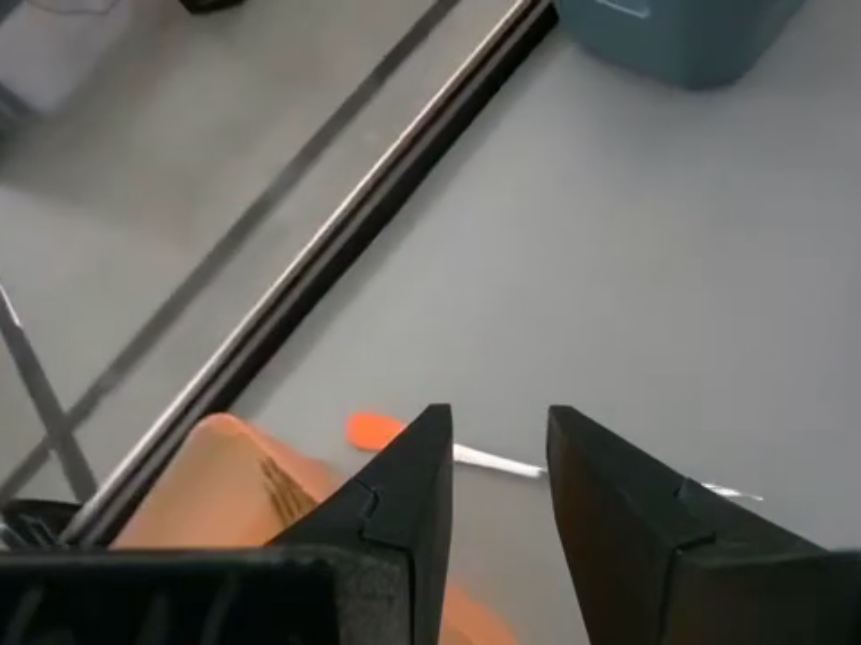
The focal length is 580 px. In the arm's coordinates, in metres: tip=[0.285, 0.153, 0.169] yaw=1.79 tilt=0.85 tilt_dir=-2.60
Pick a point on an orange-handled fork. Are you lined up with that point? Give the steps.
Orange-handled fork: at (487, 461)
Where the gripper would land if lowered straight down: (607, 526)
Offset right in the picture: about -0.053 m
Offset up in the picture: about 0.033 m
Picture right, in the arm's axes = (cos(yaw), sin(yaw)) = (cos(1.79), sin(1.79)) = (-0.217, 0.976)
Picture up, in the arm's axes = (-sin(yaw), cos(yaw)) = (-0.976, -0.217)
Move = offset right * picture right + offset up * picture up = -0.053 * (-0.217, 0.976) + 0.033 * (-0.976, -0.217) = (-0.021, -0.059) m
New position = tip + move = (0.285, 0.153) + (-0.021, -0.059) = (0.264, 0.094) m
Length of the move = sqrt((-0.021)^2 + (-0.059)^2) = 0.063 m
Lined up (within 0.02 m)? 0.063 >= 0.02, so no
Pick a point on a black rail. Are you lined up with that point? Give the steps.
Black rail: at (354, 214)
Where the gripper would land if lowered straight down: (607, 526)
Offset right in the picture: about -0.127 m
Offset up in the picture: about 0.187 m
Picture right, in the arm's axes = (cos(yaw), sin(yaw)) = (cos(1.79), sin(1.79)) = (-0.217, 0.976)
Picture up, in the arm's axes = (-sin(yaw), cos(yaw)) = (-0.976, -0.217)
Move = offset right * picture right + offset up * picture up = -0.127 * (-0.217, 0.976) + 0.187 * (-0.976, -0.217) = (-0.155, -0.165) m
New position = tip + move = (0.285, 0.153) + (-0.155, -0.165) = (0.130, -0.012) m
Length of the move = sqrt((-0.155)^2 + (-0.165)^2) = 0.226 m
Lined up (within 0.02 m)? 0.226 >= 0.02, so no
